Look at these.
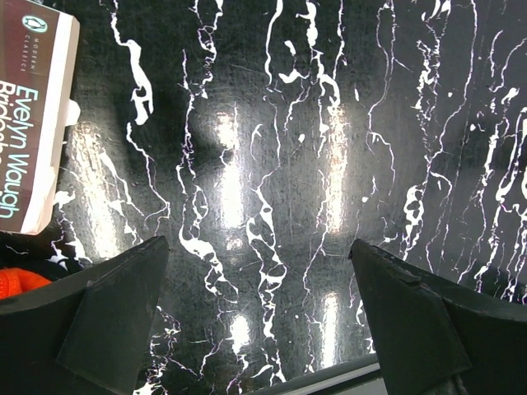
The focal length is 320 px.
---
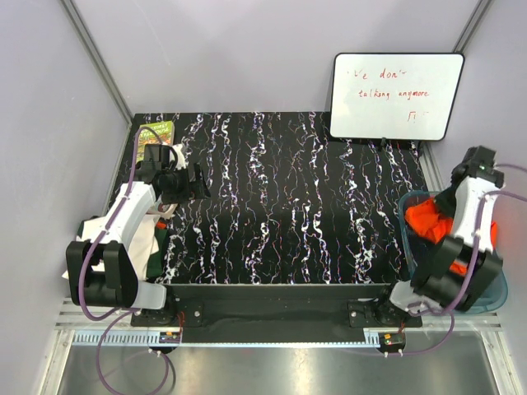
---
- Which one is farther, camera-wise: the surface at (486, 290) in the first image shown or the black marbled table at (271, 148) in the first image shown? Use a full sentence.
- The surface at (486, 290) in the first image shown is the farther one.
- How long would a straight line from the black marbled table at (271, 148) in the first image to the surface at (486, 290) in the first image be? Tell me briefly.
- Around 360 millimetres.
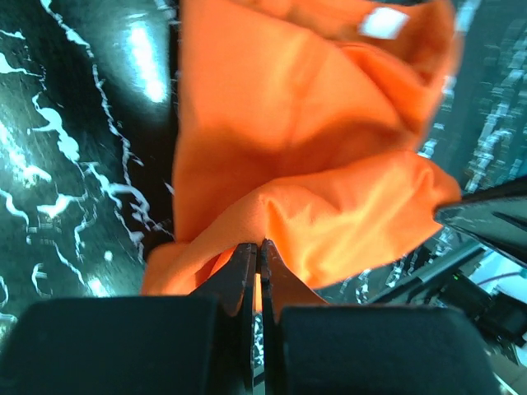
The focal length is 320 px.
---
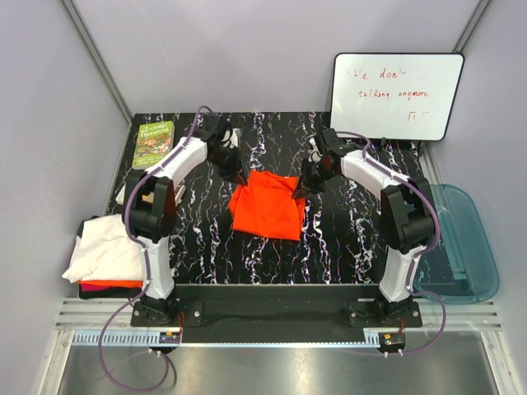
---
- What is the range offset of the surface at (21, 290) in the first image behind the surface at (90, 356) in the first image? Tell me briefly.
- Roughly 112 millimetres farther from the camera.
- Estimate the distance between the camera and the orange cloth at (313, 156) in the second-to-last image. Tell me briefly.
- Close to 213 millimetres.
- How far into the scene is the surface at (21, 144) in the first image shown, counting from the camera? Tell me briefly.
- Approximately 179 millimetres.
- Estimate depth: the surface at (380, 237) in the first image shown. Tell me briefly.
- Somewhere near 323 millimetres.
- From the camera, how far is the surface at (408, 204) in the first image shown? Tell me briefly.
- Roughly 322 millimetres.
